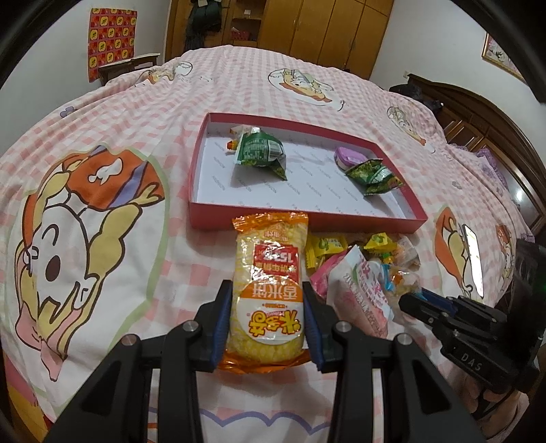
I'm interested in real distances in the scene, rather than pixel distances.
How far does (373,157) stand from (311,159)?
0.133 metres

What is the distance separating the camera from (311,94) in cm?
57.3

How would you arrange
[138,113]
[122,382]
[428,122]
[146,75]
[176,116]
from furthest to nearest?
[428,122]
[146,75]
[138,113]
[176,116]
[122,382]

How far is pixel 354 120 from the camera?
499 millimetres

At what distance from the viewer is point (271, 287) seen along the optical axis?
0.103m

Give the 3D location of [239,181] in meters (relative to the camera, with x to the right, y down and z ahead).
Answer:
(-0.026, -0.053, 0.210)

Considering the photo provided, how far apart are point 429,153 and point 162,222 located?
35.56 inches

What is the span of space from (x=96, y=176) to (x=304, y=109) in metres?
0.457

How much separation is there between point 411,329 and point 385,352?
0.137 metres

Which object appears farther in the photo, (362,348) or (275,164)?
(275,164)

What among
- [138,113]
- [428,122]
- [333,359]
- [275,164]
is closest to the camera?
[333,359]

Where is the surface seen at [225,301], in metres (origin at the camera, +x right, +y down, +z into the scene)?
(-0.019, 0.033, 0.098)

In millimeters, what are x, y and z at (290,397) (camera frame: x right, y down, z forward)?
(16, 104, 102)

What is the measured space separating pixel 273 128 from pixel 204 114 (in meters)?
0.129

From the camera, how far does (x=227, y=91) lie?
39.3cm

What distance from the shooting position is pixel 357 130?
44.1 cm

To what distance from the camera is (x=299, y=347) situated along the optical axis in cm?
9.2

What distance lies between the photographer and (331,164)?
0.890ft

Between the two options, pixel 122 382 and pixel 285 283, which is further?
pixel 285 283

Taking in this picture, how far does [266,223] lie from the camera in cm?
13.1

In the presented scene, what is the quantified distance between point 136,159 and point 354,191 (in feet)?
0.875

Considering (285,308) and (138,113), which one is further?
(138,113)

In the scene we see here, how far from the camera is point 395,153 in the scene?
380 millimetres
